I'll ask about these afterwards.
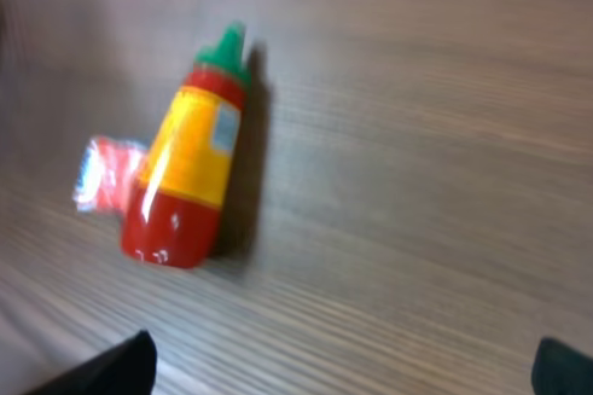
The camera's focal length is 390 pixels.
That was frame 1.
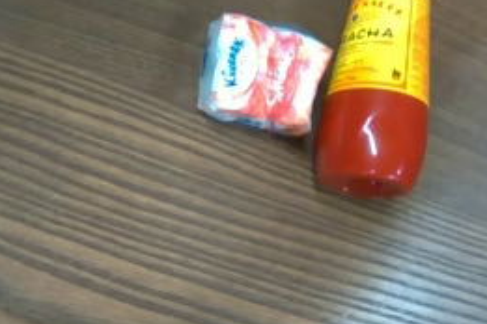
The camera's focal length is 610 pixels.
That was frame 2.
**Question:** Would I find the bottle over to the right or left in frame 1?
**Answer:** left

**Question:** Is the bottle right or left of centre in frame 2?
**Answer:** right

